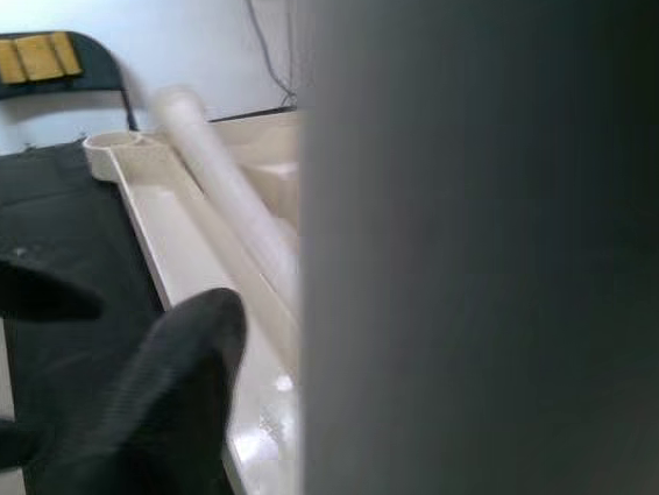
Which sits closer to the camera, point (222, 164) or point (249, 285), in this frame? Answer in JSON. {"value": "point (249, 285)"}
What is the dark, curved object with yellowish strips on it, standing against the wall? It looks like the backrest of a chair.
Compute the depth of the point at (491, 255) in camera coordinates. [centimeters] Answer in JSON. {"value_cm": 6.3}
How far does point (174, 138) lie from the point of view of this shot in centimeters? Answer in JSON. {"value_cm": 46.8}
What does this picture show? A blurry close-up shows dark gripper fingers near a cream-coloured plastic tray-like object with a white tube lying in it, on a black surface, while a large grey shape blocks the right side.
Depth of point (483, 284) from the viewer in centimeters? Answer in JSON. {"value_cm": 6.4}
